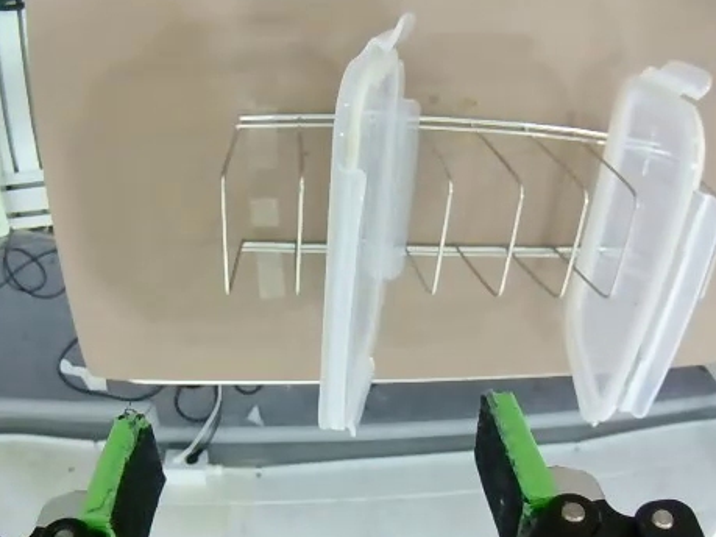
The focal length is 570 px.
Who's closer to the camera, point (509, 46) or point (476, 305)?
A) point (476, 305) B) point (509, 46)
B
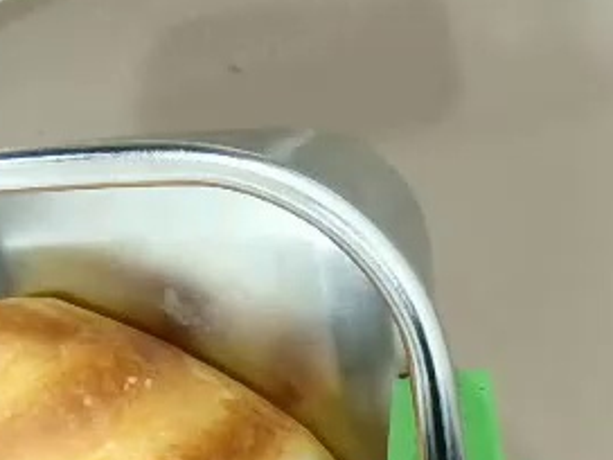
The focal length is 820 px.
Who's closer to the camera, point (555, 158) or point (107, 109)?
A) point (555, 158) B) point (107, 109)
A
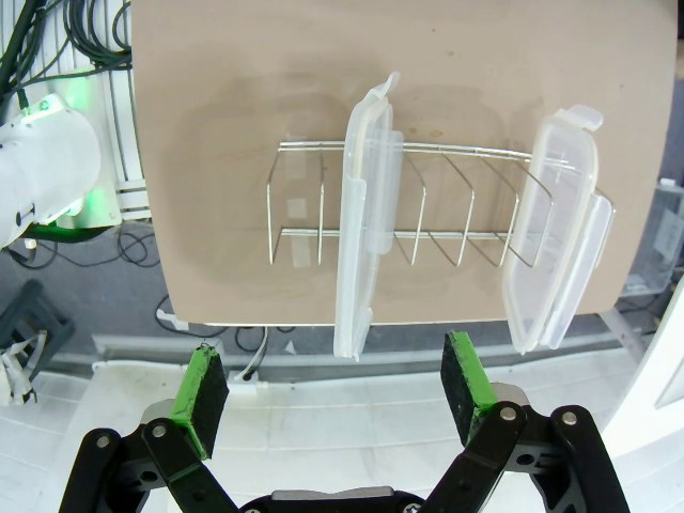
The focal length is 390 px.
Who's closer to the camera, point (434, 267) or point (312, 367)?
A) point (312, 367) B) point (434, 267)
B
